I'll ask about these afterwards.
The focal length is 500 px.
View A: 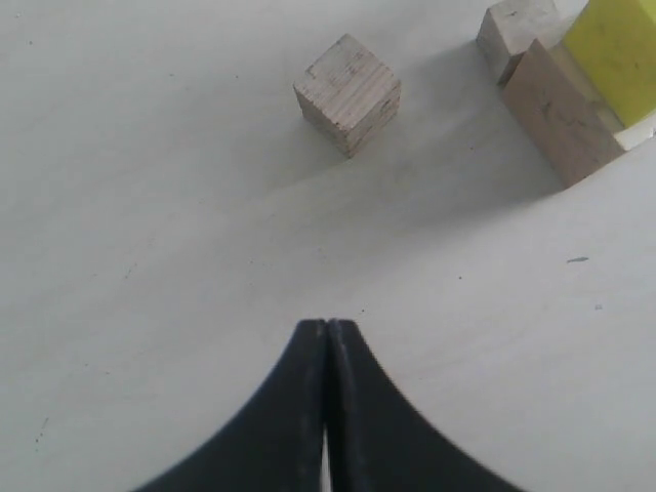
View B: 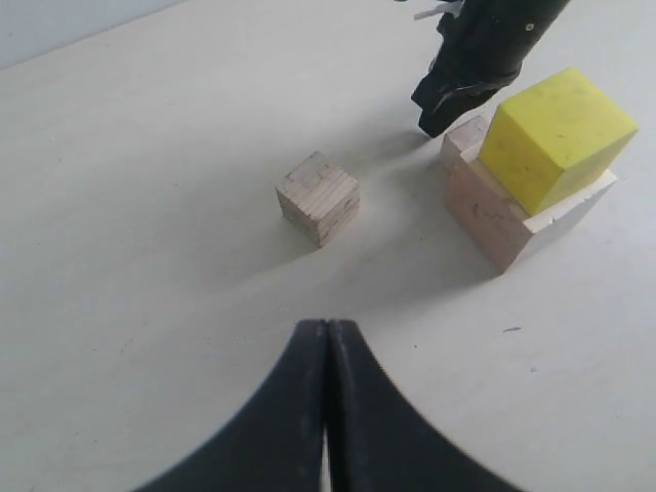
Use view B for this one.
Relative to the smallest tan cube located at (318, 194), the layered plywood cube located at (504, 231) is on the right in the image.
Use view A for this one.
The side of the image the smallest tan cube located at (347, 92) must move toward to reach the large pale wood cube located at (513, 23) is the right.
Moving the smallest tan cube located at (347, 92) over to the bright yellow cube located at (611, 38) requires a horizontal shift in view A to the right.
